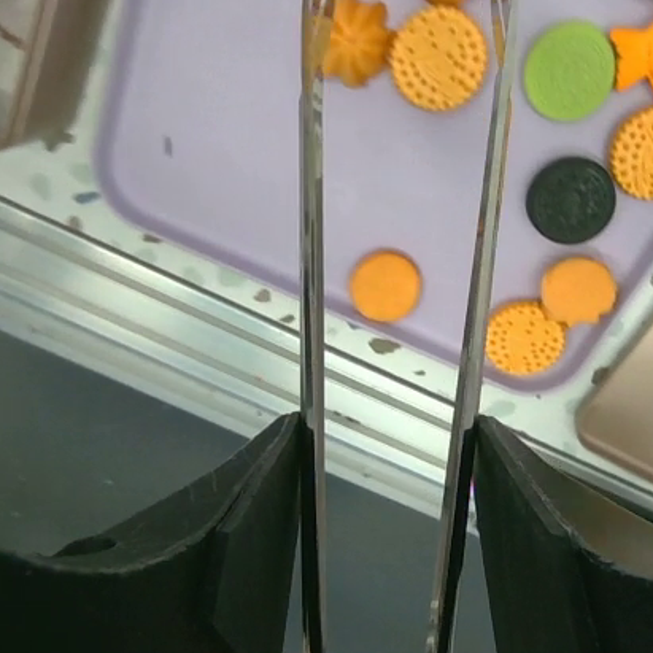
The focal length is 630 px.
Q1. To stop the black disc at (569, 196) from being pushed sideways into the dotted orange round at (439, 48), which side of the black disc at (569, 196) should a stopper go on, left or right, as the camera sees it?
A) right
B) left
A1. B) left

Q2. Suppose a pointer is wrongly resting on the black disc at (569, 196) instead of the dotted orange round. To fix it, should it slide right or left in the picture?
A) left
B) right
A2. A) left

